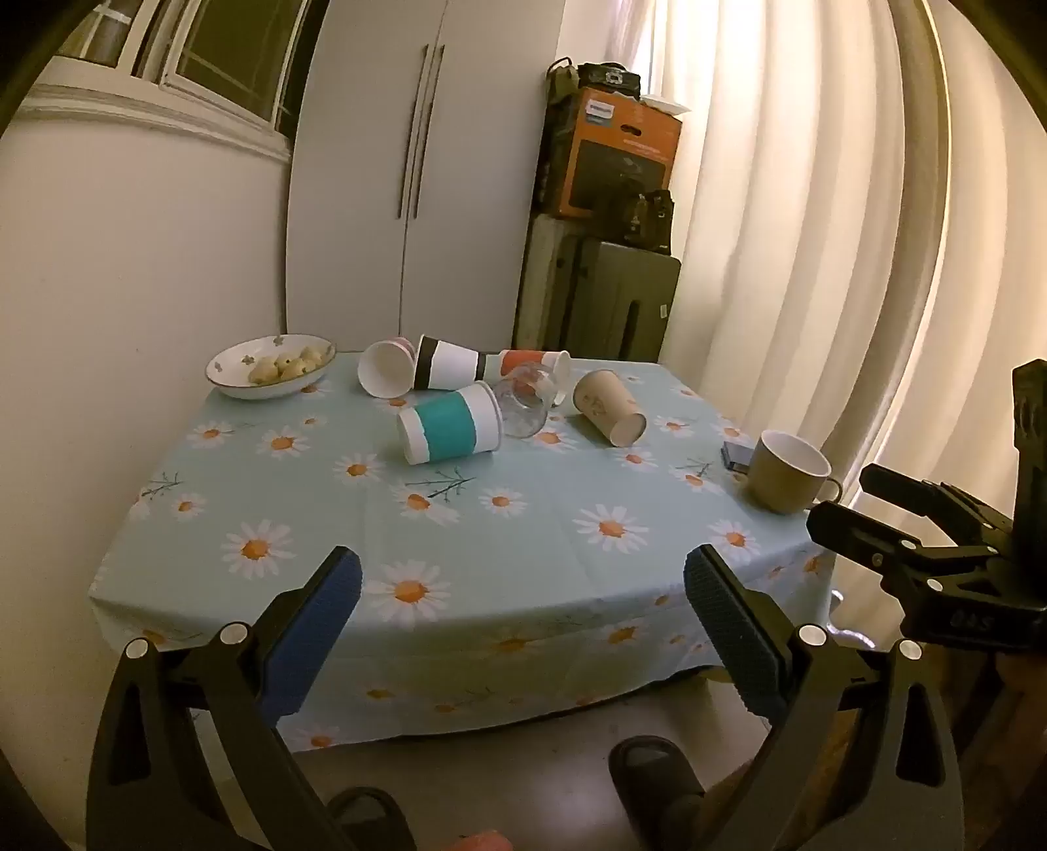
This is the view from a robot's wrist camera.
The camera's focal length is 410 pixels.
- Is the horizontal gap from the tan mug to the right edge bigger than half the image width?
- No
- Suppose wrapping paper unrolled sideways across the frame reached the tan mug first and the black-banded cup seen at (445, 372) second. Which edge, left or right, did it start at?
- Right
- Is it accurate to tell a viewer of this photo that the brown cup seen at (608, 408) sits on the left side of the pink cup seen at (387, 367)?
- No
